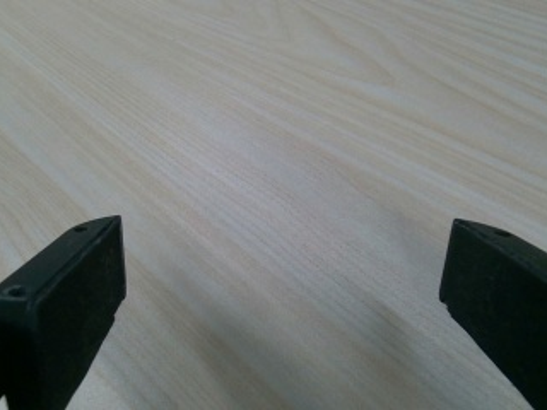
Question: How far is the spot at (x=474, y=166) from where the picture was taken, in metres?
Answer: 0.150

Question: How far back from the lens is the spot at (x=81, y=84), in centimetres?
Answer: 17.6

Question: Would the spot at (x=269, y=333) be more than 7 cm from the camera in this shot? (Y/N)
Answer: Y

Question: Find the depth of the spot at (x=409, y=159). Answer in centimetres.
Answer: 15.2

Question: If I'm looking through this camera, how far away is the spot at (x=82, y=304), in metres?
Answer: 0.070

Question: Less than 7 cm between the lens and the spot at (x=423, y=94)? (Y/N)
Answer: N

